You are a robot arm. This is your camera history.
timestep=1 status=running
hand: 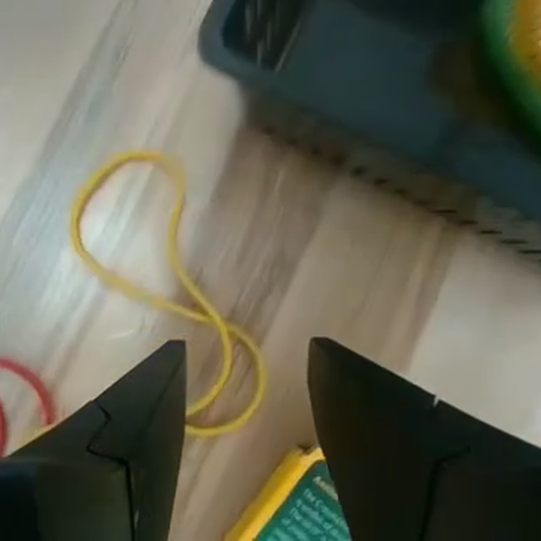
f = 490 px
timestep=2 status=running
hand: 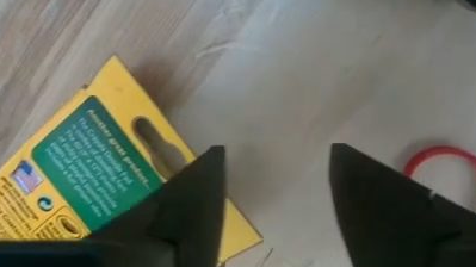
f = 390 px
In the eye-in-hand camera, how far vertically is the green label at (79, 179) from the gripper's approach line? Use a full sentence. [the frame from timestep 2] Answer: Seen from the wrist camera, the green label at (79, 179) sits off the gripper axis vertically, at 10 millimeters down.
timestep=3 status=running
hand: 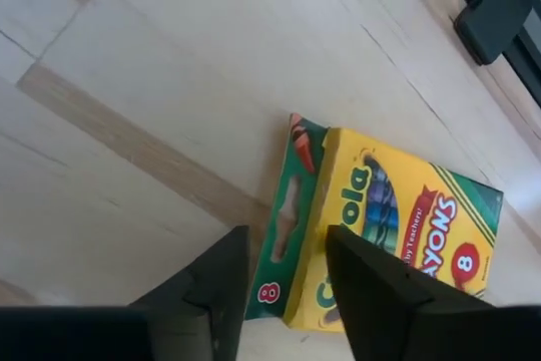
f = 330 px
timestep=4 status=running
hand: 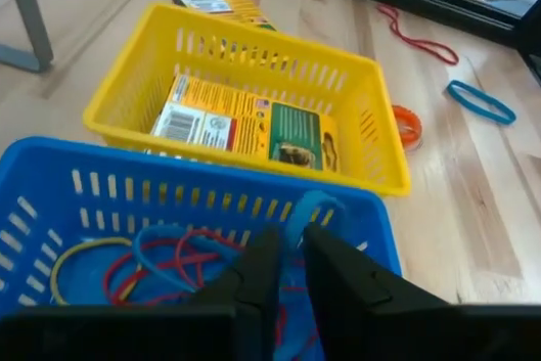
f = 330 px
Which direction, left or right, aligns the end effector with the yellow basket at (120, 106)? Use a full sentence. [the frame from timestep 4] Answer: With the gripper as reference, the yellow basket at (120, 106) sits to the left.
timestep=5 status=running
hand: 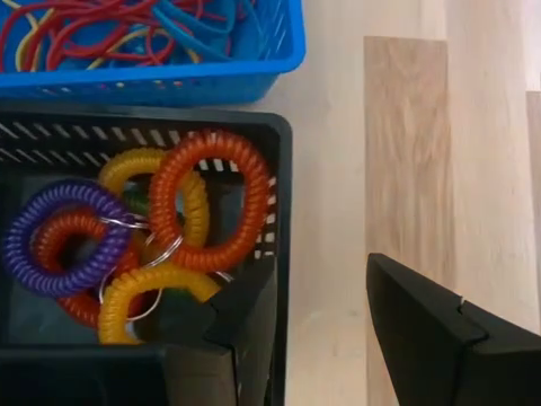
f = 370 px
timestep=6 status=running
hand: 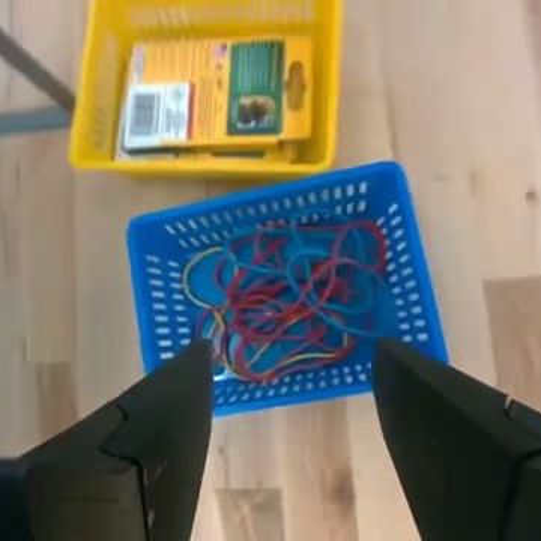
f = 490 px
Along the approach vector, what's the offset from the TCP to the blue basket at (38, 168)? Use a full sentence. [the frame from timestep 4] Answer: Only counting the approach direction, the blue basket at (38, 168) is forward of the fingertip plane by 23 millimeters.
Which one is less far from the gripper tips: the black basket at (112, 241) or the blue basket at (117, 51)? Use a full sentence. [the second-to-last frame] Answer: Between the black basket at (112, 241) and the blue basket at (117, 51), the end effector is closest to the black basket.
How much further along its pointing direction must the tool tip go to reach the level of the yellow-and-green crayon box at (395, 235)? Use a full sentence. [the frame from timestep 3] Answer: The along-axis distance from the fingertips to the yellow-and-green crayon box at (395, 235) works out to 11 millimeters.
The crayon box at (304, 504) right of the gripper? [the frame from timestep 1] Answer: Yes
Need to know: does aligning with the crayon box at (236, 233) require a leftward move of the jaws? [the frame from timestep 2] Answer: Yes
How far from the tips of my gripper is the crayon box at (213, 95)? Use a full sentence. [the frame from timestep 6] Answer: The crayon box at (213, 95) lies roughly 231 millimeters from the fingertips.
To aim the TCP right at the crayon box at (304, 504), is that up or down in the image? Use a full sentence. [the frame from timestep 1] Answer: Pointing the TCP at the crayon box at (304, 504) means moving it in the image down.
